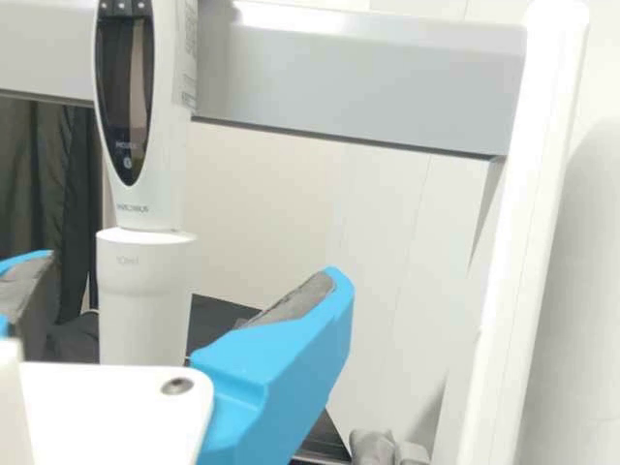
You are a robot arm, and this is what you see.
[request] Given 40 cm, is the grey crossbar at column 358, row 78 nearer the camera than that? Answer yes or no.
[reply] yes
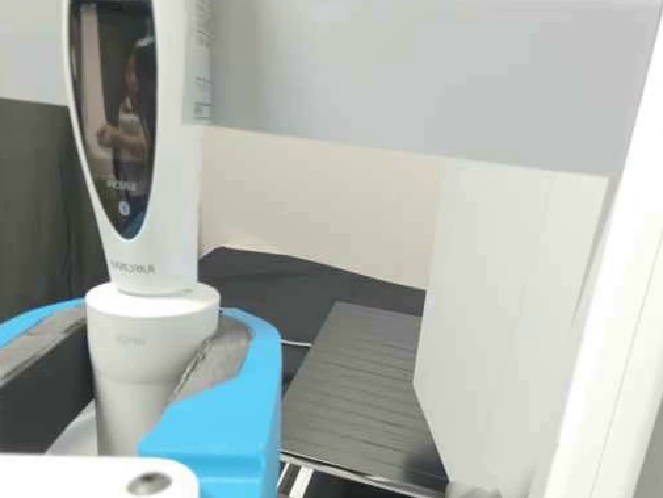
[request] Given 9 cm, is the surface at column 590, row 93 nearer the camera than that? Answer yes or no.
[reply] no
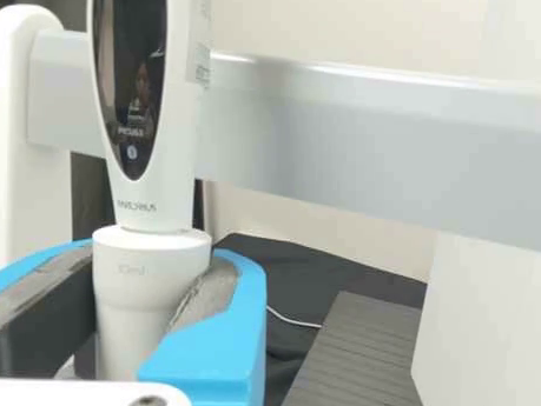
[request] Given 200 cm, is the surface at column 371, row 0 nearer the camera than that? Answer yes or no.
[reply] yes
